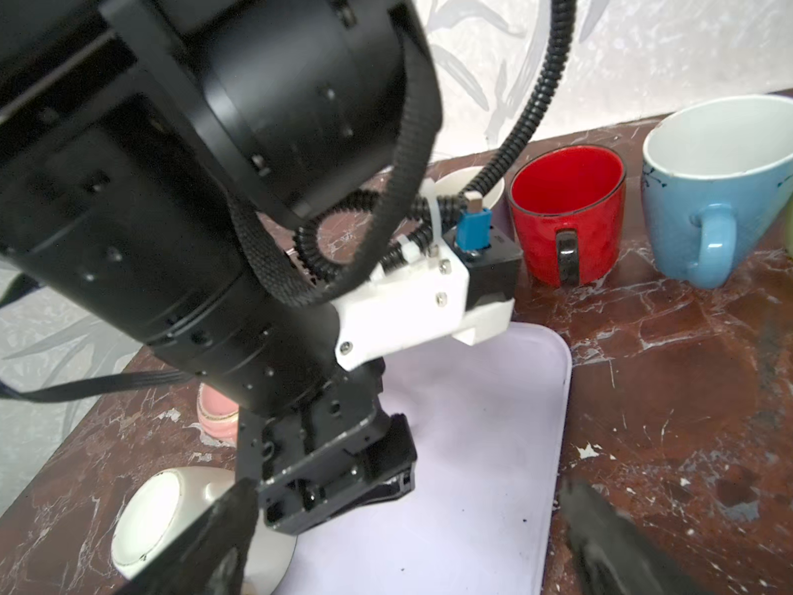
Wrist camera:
Question: how far forward must the claw go to be level with the red mug at <566, 192>
Answer: 268 mm.

Question: gripper to the red mug at <566, 192>: go left or go right?
Answer: Right.

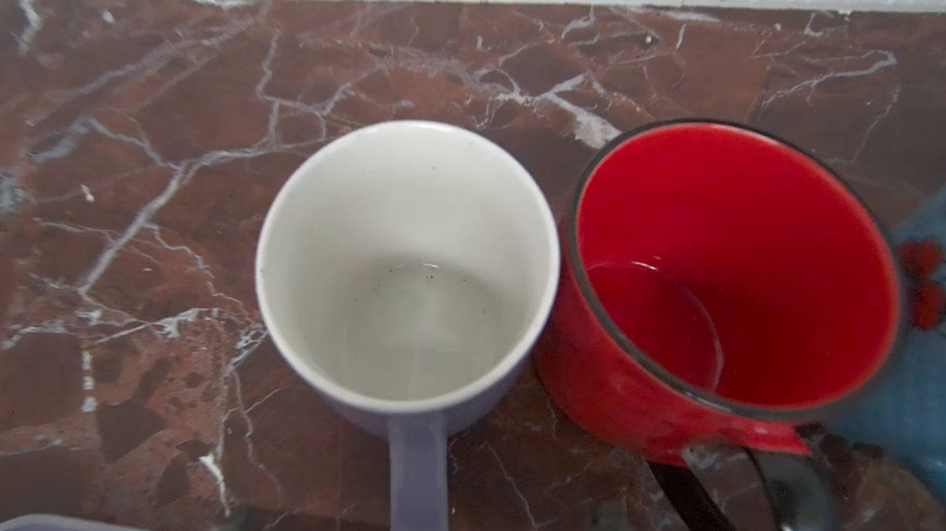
Question: how far forward must the claw go to be level with the red mug at <724, 322>
Answer: 96 mm.

Question: gripper to the red mug at <724, 322>: go left or go right?
Answer: Right.

